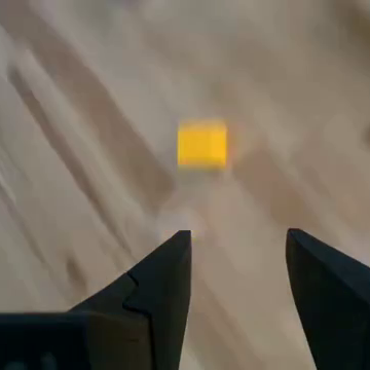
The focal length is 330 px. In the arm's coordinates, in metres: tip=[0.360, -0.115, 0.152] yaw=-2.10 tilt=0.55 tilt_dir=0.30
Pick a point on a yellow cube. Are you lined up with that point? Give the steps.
Yellow cube: pixel (203, 144)
Going straight down, the gripper lands at: (311, 210)
Offset right in the picture ≈ -0.074 m
Offset up in the picture ≈ 0.049 m
Picture right, in the arm's axes = (cos(yaw), sin(yaw)) = (cos(-2.10), sin(-2.10)) = (-0.505, -0.863)
Picture up, in the arm's axes = (-sin(yaw), cos(yaw)) = (0.863, -0.505)
Move = offset right * picture right + offset up * picture up = -0.074 * (-0.505, -0.863) + 0.049 * (0.863, -0.505) = (0.080, 0.039) m
Target = tip + move = (0.360, -0.115) + (0.080, 0.039) = (0.440, -0.076) m
Length of the move = sqrt(0.080^2 + 0.039^2) = 0.089 m
Lined up (within 0.02 m)? 0.089 >= 0.02, so no
